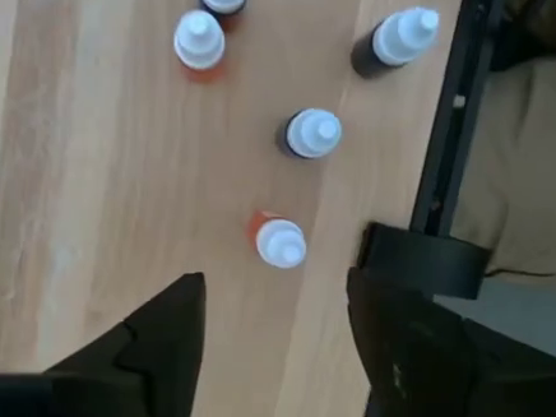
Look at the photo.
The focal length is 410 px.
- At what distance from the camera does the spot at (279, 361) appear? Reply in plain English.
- Its depth is about 19.4 cm.
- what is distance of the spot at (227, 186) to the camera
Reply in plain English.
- It's about 18.0 cm away.
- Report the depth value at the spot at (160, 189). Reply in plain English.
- Roughly 17.5 cm from the viewpoint.
